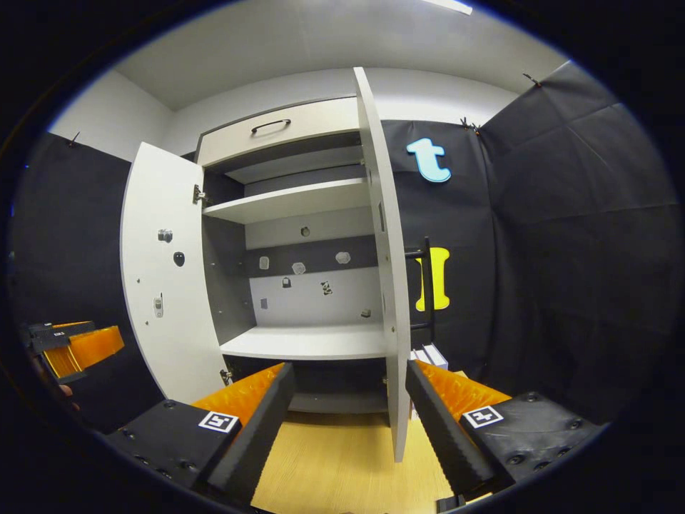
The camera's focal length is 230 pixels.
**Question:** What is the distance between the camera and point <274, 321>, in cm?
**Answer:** 80.7 centimeters.

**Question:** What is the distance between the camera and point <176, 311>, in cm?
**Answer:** 42.5 centimeters.

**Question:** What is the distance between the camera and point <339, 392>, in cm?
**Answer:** 58.4 centimeters.

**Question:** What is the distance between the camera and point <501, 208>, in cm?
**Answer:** 82.7 centimeters.

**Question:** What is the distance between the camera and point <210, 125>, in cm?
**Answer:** 108.5 centimeters.

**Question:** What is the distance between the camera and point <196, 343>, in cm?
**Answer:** 46.4 centimeters.

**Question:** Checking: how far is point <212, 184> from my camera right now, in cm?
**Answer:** 62.3 centimeters.

